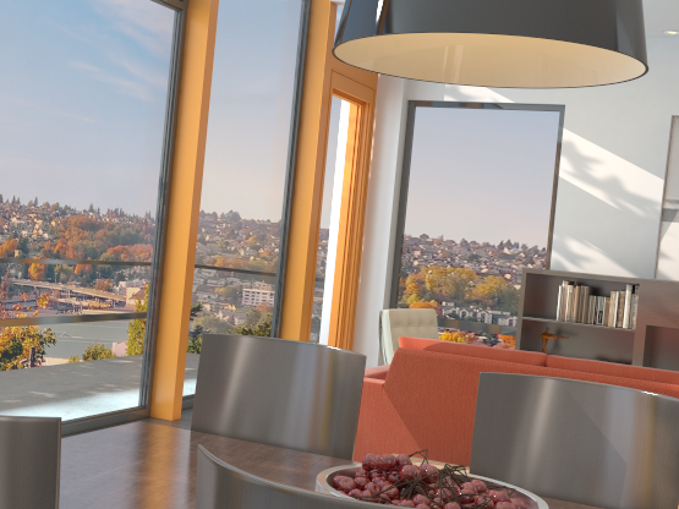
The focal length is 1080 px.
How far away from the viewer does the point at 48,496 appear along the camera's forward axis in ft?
5.00

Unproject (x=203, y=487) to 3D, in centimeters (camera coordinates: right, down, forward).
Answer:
(-18, 30, 139)

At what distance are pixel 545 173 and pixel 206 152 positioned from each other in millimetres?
3450

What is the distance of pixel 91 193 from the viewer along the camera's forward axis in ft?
20.2

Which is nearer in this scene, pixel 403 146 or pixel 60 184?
pixel 60 184

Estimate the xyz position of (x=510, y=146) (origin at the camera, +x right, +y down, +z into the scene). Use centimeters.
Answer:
(149, -95, 967)

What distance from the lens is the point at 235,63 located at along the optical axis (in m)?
7.66

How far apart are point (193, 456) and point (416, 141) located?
301 inches

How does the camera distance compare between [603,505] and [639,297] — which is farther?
[639,297]

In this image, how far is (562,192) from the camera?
9424 millimetres

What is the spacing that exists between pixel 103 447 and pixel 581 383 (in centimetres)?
117

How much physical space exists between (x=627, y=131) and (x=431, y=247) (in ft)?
6.38

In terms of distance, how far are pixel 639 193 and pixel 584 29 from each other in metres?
7.72

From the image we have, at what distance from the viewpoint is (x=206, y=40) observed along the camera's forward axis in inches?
270

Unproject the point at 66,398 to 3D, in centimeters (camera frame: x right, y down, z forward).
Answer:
(-156, 82, 612)

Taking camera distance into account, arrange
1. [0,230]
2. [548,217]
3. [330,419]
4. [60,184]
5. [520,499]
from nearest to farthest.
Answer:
1. [520,499]
2. [330,419]
3. [0,230]
4. [60,184]
5. [548,217]

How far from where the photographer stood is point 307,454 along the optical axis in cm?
273

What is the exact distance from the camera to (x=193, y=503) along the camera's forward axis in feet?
6.98

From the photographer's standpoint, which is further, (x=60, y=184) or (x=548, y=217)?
(x=548, y=217)

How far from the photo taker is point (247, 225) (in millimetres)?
8093

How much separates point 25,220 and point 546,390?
3.65 meters

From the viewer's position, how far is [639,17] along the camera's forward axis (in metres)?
1.89

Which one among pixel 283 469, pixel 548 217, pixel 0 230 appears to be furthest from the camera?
pixel 548 217
